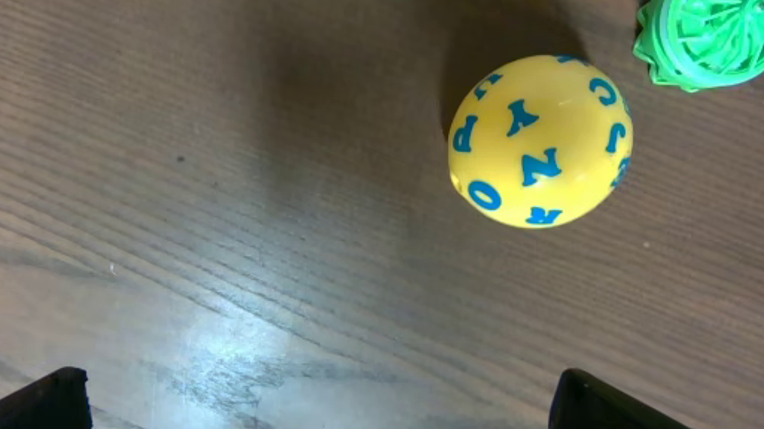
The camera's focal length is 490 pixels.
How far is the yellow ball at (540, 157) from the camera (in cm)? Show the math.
True size: about 6.1 cm
Opposite edges: (540, 57), (540, 227)
Apparent size = 227 - 57 = 170 px
Depth = focal length * true size / apparent size = 490 * 6.1 / 170 = 17.6 cm
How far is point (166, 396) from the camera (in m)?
0.239
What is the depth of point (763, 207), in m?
0.224
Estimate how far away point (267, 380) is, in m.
0.237
